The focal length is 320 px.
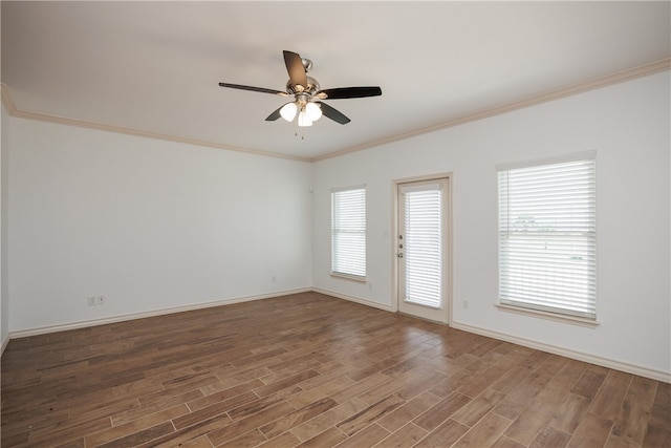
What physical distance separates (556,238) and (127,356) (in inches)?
192

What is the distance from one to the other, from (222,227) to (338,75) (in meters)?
3.66

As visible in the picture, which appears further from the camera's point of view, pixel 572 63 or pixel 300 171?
pixel 300 171

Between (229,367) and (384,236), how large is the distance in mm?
3163

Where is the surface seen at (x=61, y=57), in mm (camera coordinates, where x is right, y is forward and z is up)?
(-2359, 2719, 1434)

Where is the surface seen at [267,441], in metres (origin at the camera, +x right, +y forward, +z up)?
(-0.44, 2.06, -1.42)

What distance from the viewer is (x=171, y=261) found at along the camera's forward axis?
16.8 feet

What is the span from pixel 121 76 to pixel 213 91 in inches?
33.0

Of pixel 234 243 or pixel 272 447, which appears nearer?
pixel 272 447

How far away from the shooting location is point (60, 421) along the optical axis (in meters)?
2.29

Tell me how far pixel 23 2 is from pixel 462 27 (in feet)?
9.83

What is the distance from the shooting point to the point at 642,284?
2.94 meters

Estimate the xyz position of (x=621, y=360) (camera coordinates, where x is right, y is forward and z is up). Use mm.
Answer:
(2750, 3041, -1312)

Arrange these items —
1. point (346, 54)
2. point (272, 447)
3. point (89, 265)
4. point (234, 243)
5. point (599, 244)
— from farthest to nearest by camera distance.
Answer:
point (234, 243) → point (89, 265) → point (599, 244) → point (346, 54) → point (272, 447)

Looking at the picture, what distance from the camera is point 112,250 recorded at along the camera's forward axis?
4.62m

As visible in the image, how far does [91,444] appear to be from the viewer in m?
2.04

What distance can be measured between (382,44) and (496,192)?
239cm

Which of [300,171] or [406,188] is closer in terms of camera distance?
[406,188]

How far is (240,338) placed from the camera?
400 cm

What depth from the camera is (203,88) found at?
3.35 metres

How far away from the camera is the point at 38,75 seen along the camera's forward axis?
304 cm

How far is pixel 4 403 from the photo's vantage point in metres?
2.49

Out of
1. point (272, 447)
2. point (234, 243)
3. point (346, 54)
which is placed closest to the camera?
point (272, 447)
